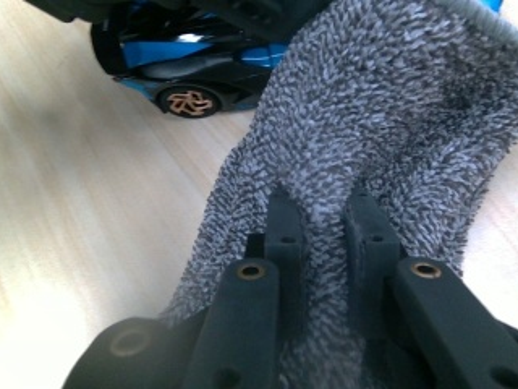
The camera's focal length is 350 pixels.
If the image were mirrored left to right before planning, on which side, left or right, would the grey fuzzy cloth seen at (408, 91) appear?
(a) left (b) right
(a)

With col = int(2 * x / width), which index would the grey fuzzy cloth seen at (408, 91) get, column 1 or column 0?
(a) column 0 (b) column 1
(b)

